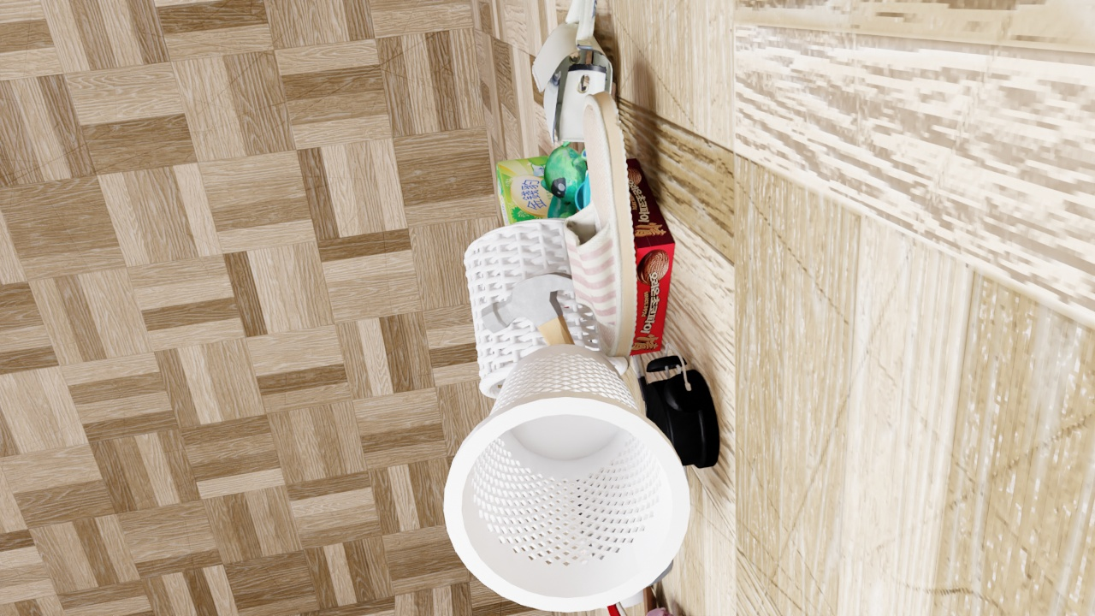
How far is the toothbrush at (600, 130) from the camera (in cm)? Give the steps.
Edges: (600, 92), (600, 168)
Real size across the view ≈ 8.9 cm
Apparent size = 168 − 92 = 76 px
Focal length ≈ 780 px
Distance = focal length × real size / apparent size = 780 × 8.9 / 76 = 91.3 cm
